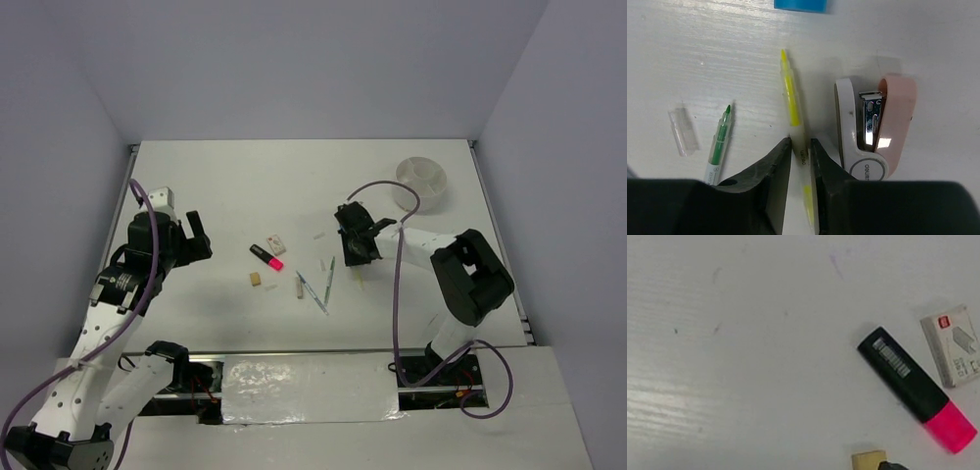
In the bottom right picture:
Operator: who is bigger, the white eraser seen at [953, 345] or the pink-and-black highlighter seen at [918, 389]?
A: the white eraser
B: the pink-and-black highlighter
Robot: B
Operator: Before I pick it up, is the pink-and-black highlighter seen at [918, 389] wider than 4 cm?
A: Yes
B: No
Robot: B
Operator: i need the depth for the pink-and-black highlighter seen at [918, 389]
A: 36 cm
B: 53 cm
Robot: A
